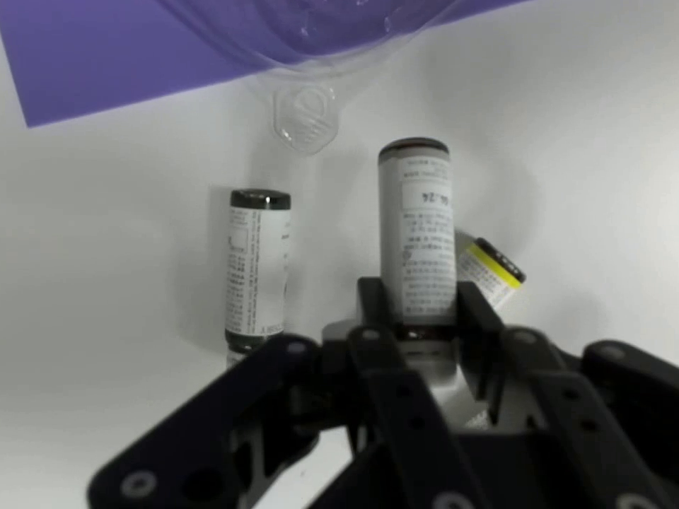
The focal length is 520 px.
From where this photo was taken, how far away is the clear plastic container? 8 inches
